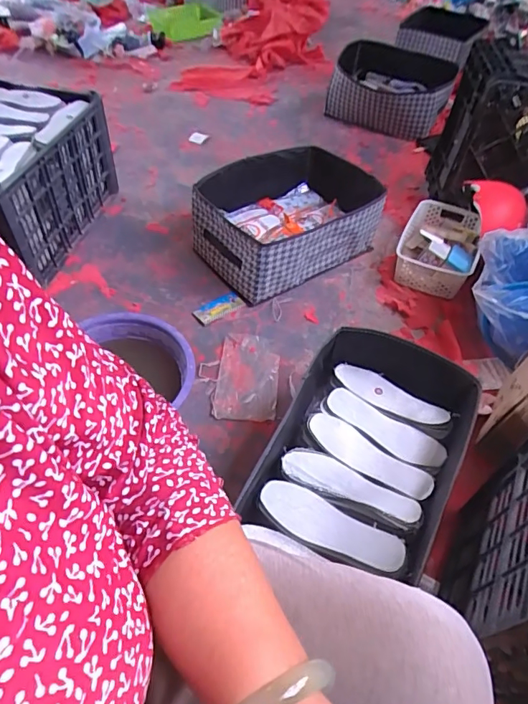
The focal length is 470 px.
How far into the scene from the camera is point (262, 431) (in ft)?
3.027

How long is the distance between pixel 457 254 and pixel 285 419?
2.487ft

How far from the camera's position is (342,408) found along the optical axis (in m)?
0.865

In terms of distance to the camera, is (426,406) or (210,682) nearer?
(210,682)

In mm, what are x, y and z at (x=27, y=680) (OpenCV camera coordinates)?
(-91, 127, 182)

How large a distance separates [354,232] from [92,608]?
1.090m

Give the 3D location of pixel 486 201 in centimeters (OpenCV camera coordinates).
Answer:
(55.4, -37.5, 117.6)

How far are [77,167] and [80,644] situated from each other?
1343 millimetres

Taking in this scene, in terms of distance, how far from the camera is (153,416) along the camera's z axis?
12.06 inches

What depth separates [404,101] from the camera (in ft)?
5.079

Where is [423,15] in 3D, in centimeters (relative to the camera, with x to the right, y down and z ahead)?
(70.6, -149.0, 208.7)

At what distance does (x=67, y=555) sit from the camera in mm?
218

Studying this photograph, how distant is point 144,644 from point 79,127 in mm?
1381

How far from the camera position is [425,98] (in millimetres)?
1563

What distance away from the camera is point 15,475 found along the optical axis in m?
0.195

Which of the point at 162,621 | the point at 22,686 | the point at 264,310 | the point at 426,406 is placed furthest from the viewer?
the point at 264,310

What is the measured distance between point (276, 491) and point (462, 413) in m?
0.378

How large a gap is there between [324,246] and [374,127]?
85.3cm

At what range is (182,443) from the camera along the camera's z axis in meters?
0.320

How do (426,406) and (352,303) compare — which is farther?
(352,303)

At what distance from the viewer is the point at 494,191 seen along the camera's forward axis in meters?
1.177

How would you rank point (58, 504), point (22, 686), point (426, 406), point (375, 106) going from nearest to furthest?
point (22, 686) < point (58, 504) < point (426, 406) < point (375, 106)

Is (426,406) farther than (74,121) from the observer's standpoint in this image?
No
